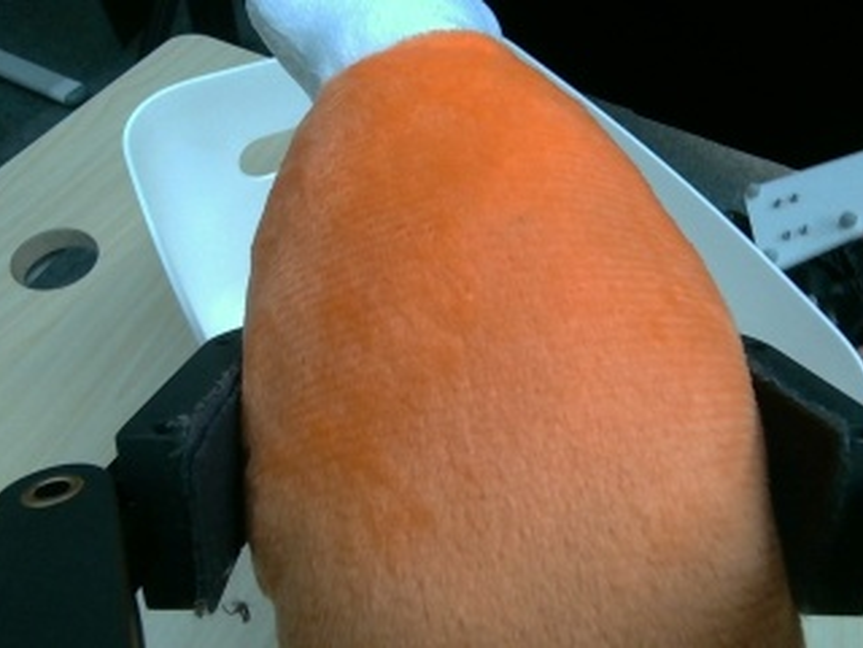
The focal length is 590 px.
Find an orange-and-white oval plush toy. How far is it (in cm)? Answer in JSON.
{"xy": [505, 476], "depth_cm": 5.9}
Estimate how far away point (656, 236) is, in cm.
7.5
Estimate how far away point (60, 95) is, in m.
1.33
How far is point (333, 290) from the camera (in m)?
0.07
